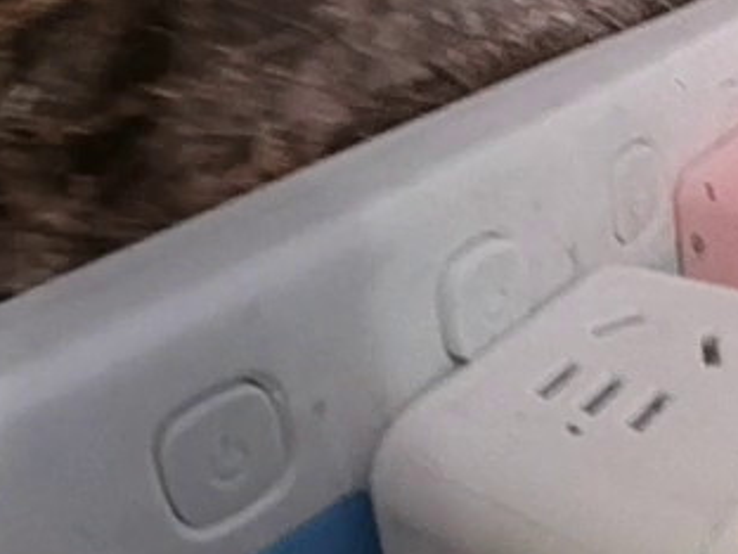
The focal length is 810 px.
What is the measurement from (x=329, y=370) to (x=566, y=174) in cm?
4.6

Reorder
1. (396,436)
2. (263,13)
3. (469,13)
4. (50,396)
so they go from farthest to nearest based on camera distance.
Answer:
1. (469,13)
2. (263,13)
3. (396,436)
4. (50,396)

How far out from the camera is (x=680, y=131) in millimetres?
131

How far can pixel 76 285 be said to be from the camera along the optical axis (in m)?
0.081

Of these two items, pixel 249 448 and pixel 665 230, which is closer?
pixel 249 448

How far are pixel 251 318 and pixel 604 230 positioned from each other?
6.0cm

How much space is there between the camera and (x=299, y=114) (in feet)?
0.399

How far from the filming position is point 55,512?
0.070 meters

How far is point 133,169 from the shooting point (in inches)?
4.14

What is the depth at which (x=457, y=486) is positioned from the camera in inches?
3.25

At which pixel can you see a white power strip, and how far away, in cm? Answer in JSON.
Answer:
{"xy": [268, 330], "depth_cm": 8.2}

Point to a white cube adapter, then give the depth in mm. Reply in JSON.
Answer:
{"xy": [670, 519], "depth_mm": 69}

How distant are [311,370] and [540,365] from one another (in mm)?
29

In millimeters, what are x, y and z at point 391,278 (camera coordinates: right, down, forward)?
(3, 0, 91)

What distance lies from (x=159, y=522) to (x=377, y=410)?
2.8 centimetres

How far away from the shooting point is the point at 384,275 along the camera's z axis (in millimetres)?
91

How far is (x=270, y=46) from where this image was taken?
0.116 m

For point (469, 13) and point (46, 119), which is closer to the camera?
point (46, 119)

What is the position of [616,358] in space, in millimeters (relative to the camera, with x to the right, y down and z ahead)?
(30, 10, 94)
